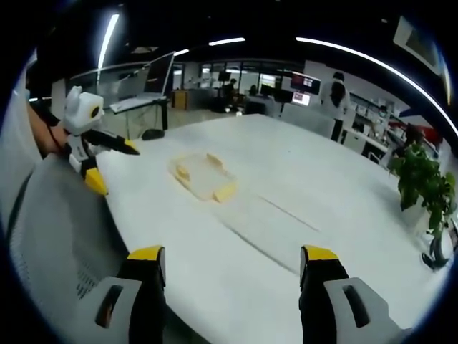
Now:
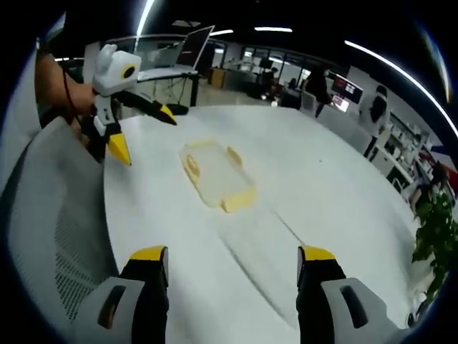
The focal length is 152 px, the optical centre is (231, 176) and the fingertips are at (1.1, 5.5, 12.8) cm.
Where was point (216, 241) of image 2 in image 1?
[216, 226]
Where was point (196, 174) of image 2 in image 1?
[187, 178]
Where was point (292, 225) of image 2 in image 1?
[278, 203]
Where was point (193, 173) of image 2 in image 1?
[184, 178]
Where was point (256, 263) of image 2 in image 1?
[256, 235]
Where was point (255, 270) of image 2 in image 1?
[257, 241]
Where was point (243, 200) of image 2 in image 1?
[229, 191]
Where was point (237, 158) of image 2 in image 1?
[217, 161]
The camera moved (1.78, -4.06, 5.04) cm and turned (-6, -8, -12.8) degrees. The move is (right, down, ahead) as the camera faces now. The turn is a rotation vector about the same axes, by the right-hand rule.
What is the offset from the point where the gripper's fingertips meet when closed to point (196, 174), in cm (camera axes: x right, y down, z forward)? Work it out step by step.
Match in image 1: (187, 178)
Lens distortion: small
Without the rotation = (187, 178) rotated by (6, 8, 12.8) degrees = (211, 155)
Parallax in y = 155 - 174 = -19 px
Pixels from centre = 155 - 176 = -21 px
Depth = (focal length * move down - pixels from centre * move ahead) / parallax = (152 * (-4.06) - (-21) * 5.04) / (-19) = (-617.12 - (-105.84)) / (-19) = -511.28 / (-19) = 26.9 cm
Right of the camera ≈ -6.4 cm
Down from the camera ≈ -0.3 cm
Offset = (right, down, depth) - fingertips = (-6.4, -0.3, 26.9) - (1.1, 5.5, 12.8) = (-7.5, -5.8, 14.1) cm
If I closed now, would that point be between the fingertips? no
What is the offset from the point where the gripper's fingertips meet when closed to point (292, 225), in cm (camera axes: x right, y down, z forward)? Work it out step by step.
Match in image 1: (278, 203)
Lens distortion: too large to triangulate
Depth by eye ≈ 24.8 cm
Right of the camera ≈ 10.9 cm
Down from the camera ≈ 8.8 cm
Offset = (right, down, depth) - fingertips = (10.9, 8.8, 24.8) - (1.1, 5.5, 12.8) = (9.8, 3.3, 12.0) cm
If I closed now, would that point be between the fingertips? no
